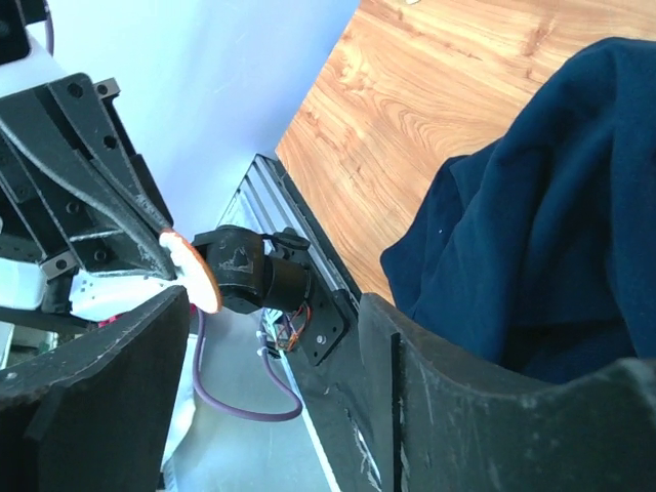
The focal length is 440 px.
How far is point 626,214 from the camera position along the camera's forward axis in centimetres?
15.5

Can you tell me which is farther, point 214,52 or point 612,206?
point 214,52

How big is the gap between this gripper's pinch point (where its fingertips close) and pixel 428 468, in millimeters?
83

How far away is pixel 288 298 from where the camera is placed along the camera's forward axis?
51.4 centimetres

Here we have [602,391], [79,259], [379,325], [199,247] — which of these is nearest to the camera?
[602,391]

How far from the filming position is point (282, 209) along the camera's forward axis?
0.652 m

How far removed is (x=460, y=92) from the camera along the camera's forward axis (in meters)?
0.443

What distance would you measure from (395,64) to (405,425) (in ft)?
1.687

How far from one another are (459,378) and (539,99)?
5.57 inches

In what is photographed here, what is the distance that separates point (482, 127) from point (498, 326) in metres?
0.233

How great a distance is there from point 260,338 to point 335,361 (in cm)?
15.6

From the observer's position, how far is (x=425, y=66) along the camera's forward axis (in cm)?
49.1

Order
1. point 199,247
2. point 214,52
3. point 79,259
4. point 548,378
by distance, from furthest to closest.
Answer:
point 214,52 > point 199,247 > point 548,378 > point 79,259

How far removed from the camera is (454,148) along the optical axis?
43.2cm

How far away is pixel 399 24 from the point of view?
54.6 centimetres

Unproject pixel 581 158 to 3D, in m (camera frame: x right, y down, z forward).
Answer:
(0.095, -0.033, 0.173)

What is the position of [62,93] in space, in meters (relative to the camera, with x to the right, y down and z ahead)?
(-0.128, -0.073, 0.199)

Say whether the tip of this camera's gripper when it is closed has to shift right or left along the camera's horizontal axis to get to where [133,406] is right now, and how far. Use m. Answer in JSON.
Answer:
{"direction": "left", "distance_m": 0.025}

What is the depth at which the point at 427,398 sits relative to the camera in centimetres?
7.7

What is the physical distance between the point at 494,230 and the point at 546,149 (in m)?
0.044

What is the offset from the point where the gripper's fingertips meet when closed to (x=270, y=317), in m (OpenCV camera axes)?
(-0.061, 0.080, 0.449)

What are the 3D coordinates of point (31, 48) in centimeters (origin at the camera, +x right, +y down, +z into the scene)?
(-15.1, -10.1, 20.9)

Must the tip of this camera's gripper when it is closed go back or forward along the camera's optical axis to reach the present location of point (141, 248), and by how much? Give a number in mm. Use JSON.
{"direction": "forward", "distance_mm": 52}

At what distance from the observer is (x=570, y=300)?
0.262 m

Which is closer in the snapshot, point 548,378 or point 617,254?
point 617,254

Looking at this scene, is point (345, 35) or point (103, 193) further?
point (345, 35)

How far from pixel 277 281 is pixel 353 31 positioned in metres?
0.378
